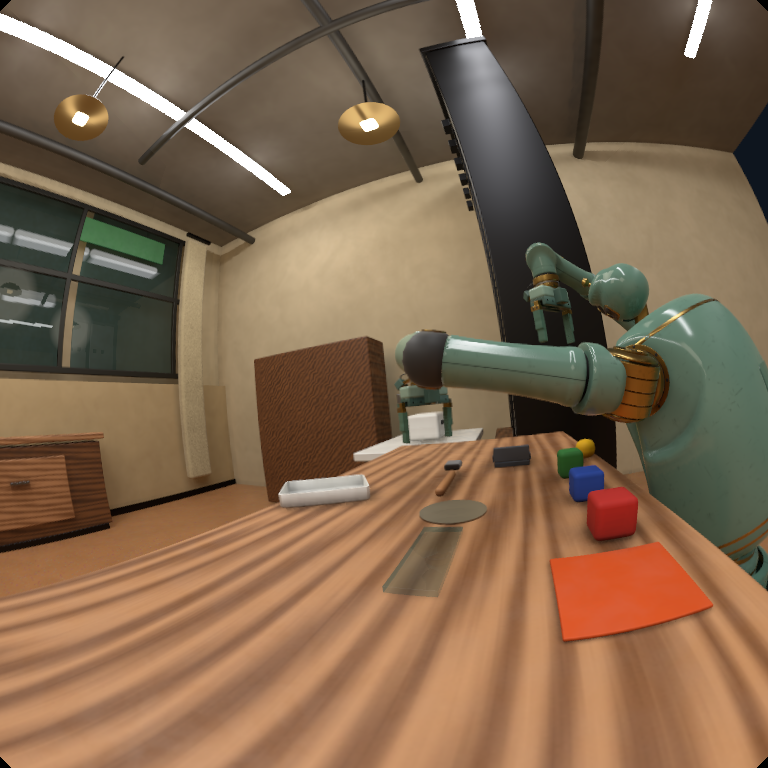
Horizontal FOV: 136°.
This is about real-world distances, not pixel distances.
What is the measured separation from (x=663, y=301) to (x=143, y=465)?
5.931 meters

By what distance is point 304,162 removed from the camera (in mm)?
3026

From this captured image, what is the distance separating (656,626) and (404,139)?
3922 millimetres

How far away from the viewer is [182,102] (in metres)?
1.698

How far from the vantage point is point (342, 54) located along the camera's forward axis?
1507 mm

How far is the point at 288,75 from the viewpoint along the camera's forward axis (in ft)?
5.802

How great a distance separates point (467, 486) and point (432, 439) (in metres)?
1.350

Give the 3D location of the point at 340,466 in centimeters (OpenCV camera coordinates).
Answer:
(-40.7, 77.2, 293.4)

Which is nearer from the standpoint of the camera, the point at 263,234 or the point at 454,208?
the point at 454,208

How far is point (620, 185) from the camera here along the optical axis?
8.069ft

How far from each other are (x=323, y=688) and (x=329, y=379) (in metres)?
2.903

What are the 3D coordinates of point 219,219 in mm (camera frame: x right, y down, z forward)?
(-2208, -2208, 3551)

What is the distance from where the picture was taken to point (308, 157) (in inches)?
116.19

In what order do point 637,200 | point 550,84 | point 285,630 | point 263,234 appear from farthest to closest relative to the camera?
point 263,234, point 637,200, point 550,84, point 285,630

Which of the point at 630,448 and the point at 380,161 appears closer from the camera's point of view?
the point at 630,448

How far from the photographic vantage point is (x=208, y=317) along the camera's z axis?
4.291 meters

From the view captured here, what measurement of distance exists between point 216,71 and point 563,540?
3.427 metres

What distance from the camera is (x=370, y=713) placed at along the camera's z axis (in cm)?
11.9

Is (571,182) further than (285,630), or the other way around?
(571,182)

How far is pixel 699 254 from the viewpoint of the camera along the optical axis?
2124 mm

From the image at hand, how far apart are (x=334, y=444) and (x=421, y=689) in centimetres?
289.0

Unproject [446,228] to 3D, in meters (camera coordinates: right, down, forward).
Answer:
(0.687, -1.708, 3.218)

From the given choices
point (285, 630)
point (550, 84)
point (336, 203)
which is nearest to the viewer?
point (285, 630)
